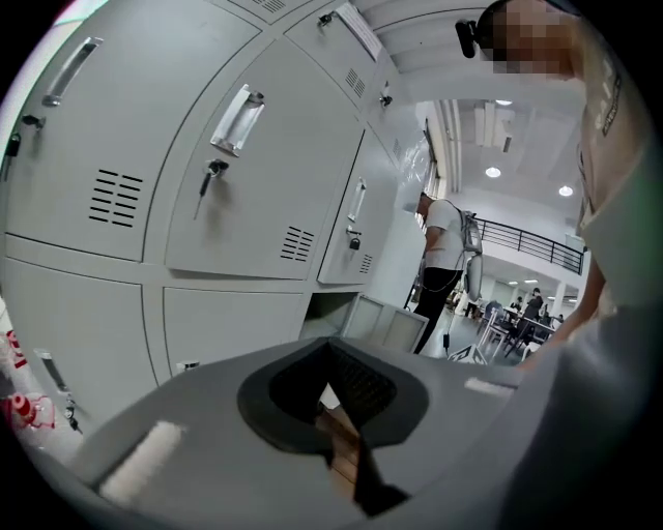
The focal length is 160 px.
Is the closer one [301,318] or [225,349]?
[225,349]

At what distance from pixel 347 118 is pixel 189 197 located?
36.1cm

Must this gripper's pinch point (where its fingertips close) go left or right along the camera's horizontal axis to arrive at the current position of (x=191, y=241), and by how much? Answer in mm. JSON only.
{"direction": "left", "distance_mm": 187}

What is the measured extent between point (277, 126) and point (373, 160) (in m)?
0.302

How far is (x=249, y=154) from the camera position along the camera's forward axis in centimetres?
18.2

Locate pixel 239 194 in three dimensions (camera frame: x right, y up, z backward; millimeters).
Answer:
(-126, 98, -193)

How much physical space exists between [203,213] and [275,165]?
0.129 metres

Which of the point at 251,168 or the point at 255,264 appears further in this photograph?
the point at 255,264

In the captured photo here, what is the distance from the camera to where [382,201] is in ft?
1.611

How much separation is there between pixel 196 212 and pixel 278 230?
0.422ft

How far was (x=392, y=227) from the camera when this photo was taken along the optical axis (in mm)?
599

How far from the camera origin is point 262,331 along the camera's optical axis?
29.7 cm

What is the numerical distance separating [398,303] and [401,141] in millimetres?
826

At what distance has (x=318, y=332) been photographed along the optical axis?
0.588 m

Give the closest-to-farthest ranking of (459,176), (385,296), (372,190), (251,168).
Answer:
1. (251,168)
2. (372,190)
3. (385,296)
4. (459,176)

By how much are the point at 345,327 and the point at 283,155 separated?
0.570 meters

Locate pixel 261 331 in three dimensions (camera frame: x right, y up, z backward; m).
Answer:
(-0.141, -0.142, -0.295)

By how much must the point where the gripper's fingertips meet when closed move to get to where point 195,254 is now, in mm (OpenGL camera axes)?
(-186, 66, -61)

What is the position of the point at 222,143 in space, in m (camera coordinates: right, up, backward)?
(-0.139, 0.156, -0.148)

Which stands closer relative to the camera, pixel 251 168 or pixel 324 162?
pixel 251 168

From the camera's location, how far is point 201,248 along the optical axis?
0.175 metres

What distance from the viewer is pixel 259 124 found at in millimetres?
173

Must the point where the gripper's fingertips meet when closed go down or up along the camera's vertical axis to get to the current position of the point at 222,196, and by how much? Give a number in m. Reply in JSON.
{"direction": "up", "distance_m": 0.144}

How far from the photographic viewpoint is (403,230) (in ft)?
1.943

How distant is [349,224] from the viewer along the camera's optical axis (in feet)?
1.248

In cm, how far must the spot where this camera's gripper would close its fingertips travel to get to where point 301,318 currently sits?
28.8

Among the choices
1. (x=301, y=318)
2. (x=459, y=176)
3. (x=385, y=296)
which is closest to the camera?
(x=301, y=318)
